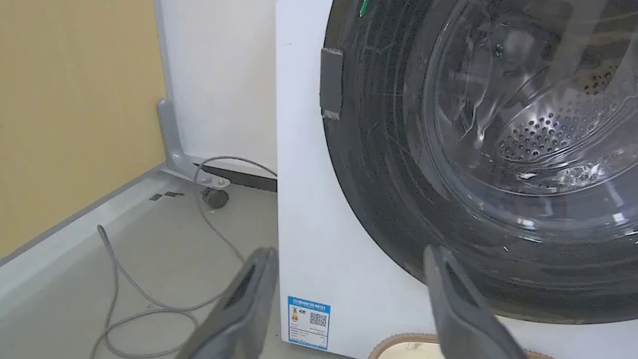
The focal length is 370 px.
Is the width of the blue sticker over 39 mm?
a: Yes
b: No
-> a
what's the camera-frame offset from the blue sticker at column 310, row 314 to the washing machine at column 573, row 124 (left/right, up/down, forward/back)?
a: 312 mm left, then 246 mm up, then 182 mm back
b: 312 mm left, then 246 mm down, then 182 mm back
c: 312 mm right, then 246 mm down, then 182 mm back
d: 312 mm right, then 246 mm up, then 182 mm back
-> d
